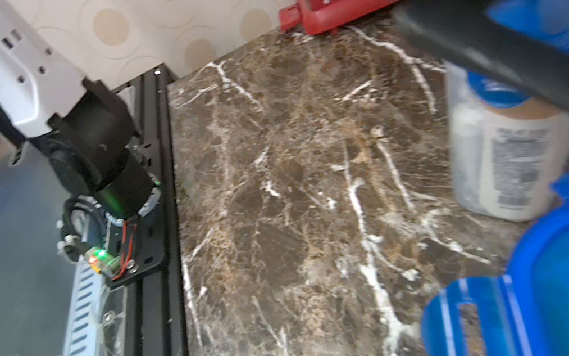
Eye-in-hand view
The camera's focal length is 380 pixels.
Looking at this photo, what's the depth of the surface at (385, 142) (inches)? The camera is 15.4 in from the surface at (385, 142).
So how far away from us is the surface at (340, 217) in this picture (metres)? The depth is 0.352 m.
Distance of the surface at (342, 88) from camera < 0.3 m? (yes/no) no
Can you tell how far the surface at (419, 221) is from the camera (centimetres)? Looks like 32.7 cm.
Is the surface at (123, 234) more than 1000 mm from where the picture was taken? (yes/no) no
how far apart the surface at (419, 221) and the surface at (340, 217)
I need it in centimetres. Looks like 6.6 cm.
